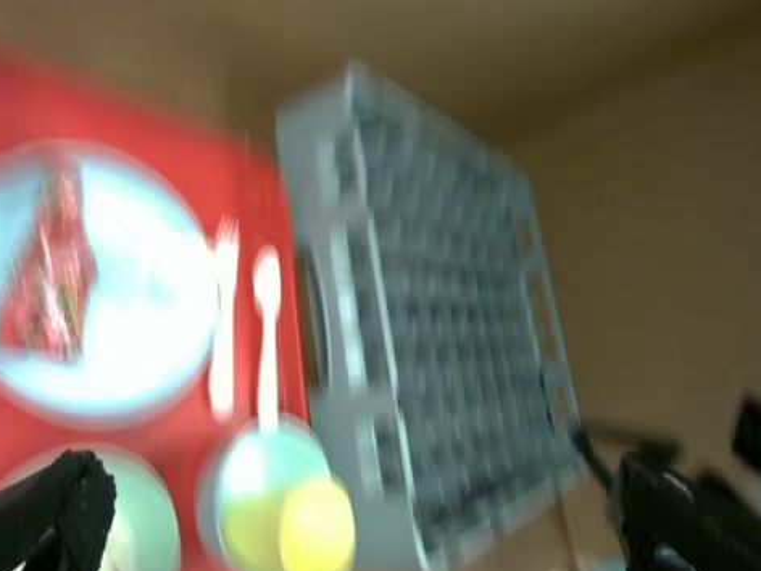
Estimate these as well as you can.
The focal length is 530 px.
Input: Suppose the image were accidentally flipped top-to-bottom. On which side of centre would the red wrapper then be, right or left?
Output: Left
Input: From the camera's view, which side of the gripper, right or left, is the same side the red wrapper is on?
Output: Left
